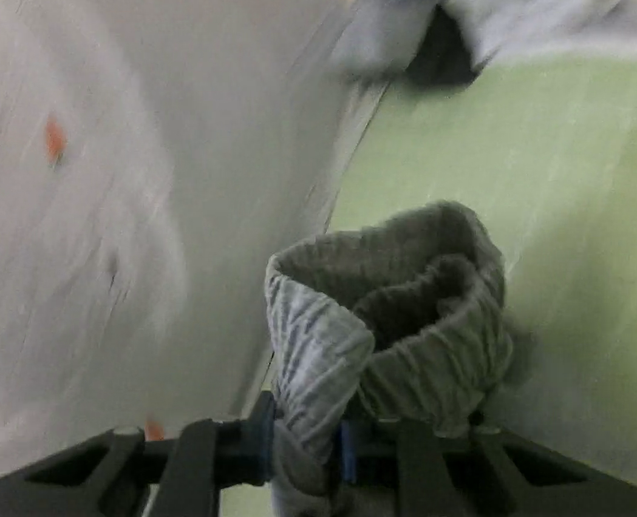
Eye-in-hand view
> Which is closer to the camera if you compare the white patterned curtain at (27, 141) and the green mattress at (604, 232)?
green mattress
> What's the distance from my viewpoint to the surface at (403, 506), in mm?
59
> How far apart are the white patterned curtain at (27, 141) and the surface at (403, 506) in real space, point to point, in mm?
595
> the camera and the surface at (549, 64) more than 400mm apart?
No.
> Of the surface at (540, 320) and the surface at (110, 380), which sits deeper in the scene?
surface at (110, 380)
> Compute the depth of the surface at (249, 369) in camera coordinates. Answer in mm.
674
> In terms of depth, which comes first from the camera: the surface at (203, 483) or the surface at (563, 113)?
surface at (203, 483)
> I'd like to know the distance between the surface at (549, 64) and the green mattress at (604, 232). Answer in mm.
138
